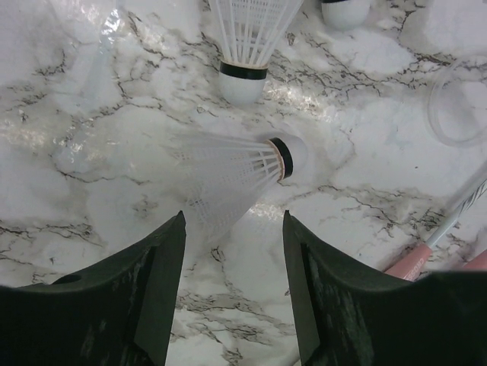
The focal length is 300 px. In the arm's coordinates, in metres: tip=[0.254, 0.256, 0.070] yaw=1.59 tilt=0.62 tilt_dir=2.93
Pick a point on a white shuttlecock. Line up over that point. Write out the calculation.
White shuttlecock: pixel (253, 24)
Spot straight below the gripper: (222, 192)
Gap right in the picture ~ 0.015 m
Gap up in the picture ~ 0.096 m
Picture right, in the arm's axes = (cos(yaw), sin(yaw)) = (cos(1.59), sin(1.59)) = (-0.019, 1.000)
Picture up, in the arm's axes = (-sin(yaw), cos(yaw)) = (-1.000, -0.019)
Move = gap right * picture right + gap up * picture up = 0.015 * (-0.019, 1.000) + 0.096 * (-1.000, -0.019) = (-0.096, 0.013) m
New position = tip + move = (0.254, 0.256) + (-0.096, 0.013) = (0.158, 0.269) m
Distance to move = sqrt((-0.096)**2 + 0.013**2) = 0.097 m
Lined up already (within 0.02 m)? 0.097 >= 0.02, so no
